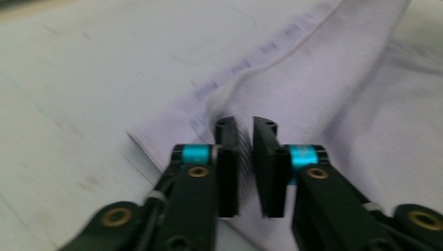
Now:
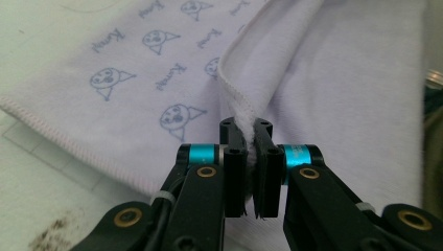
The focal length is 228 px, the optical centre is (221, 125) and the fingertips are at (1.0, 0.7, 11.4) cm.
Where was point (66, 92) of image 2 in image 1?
[173, 129]
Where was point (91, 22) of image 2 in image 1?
[193, 72]
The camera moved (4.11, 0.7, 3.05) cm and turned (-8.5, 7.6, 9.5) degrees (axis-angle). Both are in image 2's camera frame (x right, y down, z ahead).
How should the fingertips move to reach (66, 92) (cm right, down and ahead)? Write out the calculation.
Same point in image 1: (173, 129)
Lens distortion: small
Without the rotation = (173, 129) rotated by (8.5, -7.6, -9.5) degrees = (139, 105)
Parallax in x = 139 - 66 = 73 px
Pixels from centre = 139 - 221 = -82 px
Depth = (focal length * move right - pixels from centre * move ahead) / parallax = (228 * 4.11 - (-82) * 3.05) / 73 = (937.08 - (-250.1)) / 73 = 1187.18 / 73 = 16.3 cm
Right of the camera = (x - centre x) * depth / focal length = (66 - 221) * 16.3 / 228 = -11.1 cm
Down from the camera = (y - centre y) * depth / focal length = (92 - 125) * 16.3 / 228 = -2.4 cm
Offset = (right, down, depth) - fingertips = (-11.1, -2.4, 16.3) - (1.0, 0.7, 11.4) = (-12.1, -3.1, 4.9) cm
Between the fingers? no
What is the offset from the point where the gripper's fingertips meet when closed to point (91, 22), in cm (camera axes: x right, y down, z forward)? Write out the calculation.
Same point in image 1: (193, 72)
Lens distortion: small
Without the rotation = (193, 72) rotated by (8.5, -7.6, -9.5) degrees = (148, 41)
Parallax in x = 148 - 91 = 57 px
Pixels from centre = 148 - 221 = -73 px
Depth = (focal length * move right - pixels from centre * move ahead) / parallax = (228 * 4.11 - (-73) * 3.05) / 57 = (937.08 - (-222.65)) / 57 = 1159.73 / 57 = 20.3 cm
Right of the camera ~ -11.7 cm
Down from the camera ~ -9.3 cm
Offset = (right, down, depth) - fingertips = (-11.7, -9.3, 20.3) - (1.0, 0.7, 11.4) = (-12.7, -10.0, 8.9) cm
Between the fingers? no
